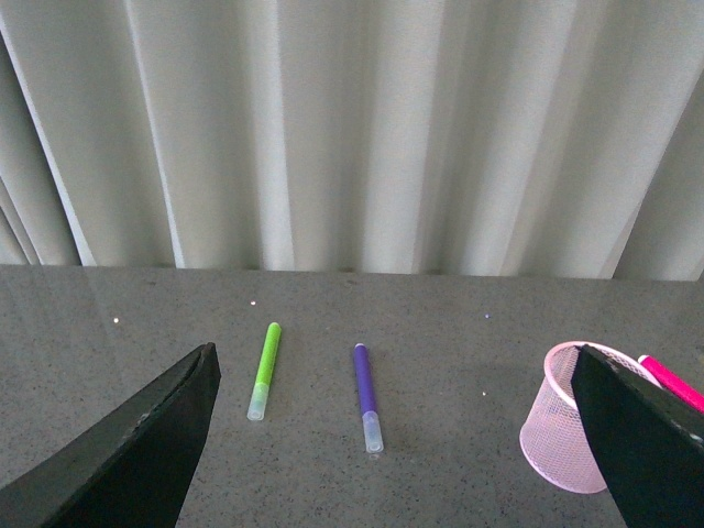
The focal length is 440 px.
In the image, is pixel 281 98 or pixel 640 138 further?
pixel 640 138

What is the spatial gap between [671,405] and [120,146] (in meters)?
0.650

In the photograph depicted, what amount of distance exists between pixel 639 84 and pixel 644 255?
0.904ft

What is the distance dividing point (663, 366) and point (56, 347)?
0.703 meters

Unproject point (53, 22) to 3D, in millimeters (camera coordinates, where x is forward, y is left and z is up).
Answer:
(479, 328, 273)

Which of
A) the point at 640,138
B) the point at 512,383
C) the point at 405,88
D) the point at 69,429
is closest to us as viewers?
the point at 69,429

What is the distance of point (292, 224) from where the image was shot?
60.3 centimetres

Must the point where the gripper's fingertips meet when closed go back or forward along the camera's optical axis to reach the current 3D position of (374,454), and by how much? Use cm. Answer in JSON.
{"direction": "forward", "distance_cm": 29.2}

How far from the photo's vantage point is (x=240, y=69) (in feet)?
1.748

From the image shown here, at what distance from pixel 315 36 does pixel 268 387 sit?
1.257ft

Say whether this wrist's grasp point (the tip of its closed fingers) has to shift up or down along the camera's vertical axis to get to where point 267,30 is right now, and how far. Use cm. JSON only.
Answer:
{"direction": "up", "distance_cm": 28.3}

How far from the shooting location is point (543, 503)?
0.362 m

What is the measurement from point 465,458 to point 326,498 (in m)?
0.131

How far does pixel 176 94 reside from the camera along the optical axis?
0.518 m

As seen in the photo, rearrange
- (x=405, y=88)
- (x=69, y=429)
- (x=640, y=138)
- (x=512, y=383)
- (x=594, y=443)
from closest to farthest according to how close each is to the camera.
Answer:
1. (x=594, y=443)
2. (x=69, y=429)
3. (x=512, y=383)
4. (x=405, y=88)
5. (x=640, y=138)

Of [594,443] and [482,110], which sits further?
[482,110]

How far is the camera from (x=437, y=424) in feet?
1.397

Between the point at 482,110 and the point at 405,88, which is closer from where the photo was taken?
the point at 405,88

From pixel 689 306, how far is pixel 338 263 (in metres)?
0.507

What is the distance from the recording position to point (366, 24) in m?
0.493

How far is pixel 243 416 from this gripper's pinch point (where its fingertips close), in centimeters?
36.1

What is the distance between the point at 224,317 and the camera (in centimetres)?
55.3

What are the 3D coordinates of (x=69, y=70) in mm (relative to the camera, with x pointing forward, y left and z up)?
(508, 329, 233)

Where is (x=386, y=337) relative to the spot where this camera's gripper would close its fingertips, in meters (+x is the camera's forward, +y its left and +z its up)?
(0.431, -0.034, -0.059)

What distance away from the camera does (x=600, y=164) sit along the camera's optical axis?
58.8 centimetres

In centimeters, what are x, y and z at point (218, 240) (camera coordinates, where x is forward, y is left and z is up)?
(64.7, 19.6, 4.4)

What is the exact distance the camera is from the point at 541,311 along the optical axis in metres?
0.592
